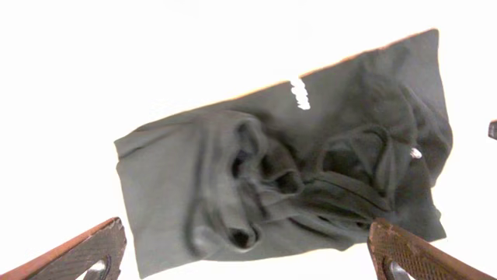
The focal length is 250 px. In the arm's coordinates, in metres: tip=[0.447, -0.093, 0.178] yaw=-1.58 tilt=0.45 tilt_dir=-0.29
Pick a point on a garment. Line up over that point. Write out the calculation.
Garment: pixel (261, 179)
Spot straight below the gripper: (225, 167)
Error right in the picture: about 0.036 m
Error up in the picture: about -0.011 m
Picture right, in the arm's axes = (cos(yaw), sin(yaw)) = (cos(-1.58), sin(-1.58)) = (-0.009, -1.000)
Picture up, in the arm's axes = (-sin(yaw), cos(yaw)) = (1.000, -0.009)
Move = error right * picture right + error up * picture up = 0.036 * (-0.009, -1.000) + (-0.011) * (1.000, -0.009) = (-0.011, -0.036) m
New position = tip + move = (0.447, -0.093) + (-0.011, -0.036) = (0.436, -0.129) m
Length of the move = sqrt((-0.011)^2 + (-0.036)^2) = 0.038 m
Already lined up (within 0.02 m)? 0.038 >= 0.02, so no
